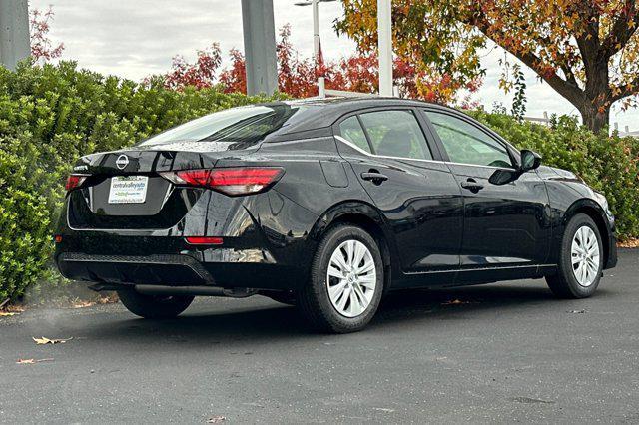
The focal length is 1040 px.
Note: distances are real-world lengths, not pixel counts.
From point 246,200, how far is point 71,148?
342 centimetres

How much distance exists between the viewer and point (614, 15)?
1917 centimetres

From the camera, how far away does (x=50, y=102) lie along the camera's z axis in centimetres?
940

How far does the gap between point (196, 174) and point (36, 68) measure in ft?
12.1

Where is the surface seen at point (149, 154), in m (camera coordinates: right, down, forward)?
(-1.10, -0.38, 6.72)

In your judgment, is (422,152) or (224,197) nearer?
(224,197)

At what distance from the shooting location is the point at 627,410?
4.96 metres

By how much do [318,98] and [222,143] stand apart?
1.38 metres

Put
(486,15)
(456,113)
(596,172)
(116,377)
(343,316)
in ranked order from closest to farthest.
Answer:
1. (116,377)
2. (343,316)
3. (456,113)
4. (596,172)
5. (486,15)

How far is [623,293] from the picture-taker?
9789 millimetres

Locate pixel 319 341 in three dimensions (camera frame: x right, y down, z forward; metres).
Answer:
(0.00, 0.87, 7.01)

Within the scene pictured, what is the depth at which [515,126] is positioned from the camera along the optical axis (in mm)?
15094

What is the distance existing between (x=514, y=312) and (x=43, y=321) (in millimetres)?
3809

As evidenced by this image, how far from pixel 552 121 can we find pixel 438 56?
396cm

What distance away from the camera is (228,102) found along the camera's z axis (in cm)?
1135

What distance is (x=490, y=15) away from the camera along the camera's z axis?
18812 millimetres

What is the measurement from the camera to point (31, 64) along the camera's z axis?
386 inches

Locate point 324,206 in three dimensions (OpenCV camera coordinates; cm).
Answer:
(4, -4, 691)

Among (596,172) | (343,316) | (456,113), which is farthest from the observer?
(596,172)

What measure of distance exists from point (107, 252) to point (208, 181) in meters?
0.89

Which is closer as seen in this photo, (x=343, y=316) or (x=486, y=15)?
(x=343, y=316)

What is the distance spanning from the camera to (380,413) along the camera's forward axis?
4.90 m

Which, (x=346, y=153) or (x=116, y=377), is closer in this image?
(x=116, y=377)
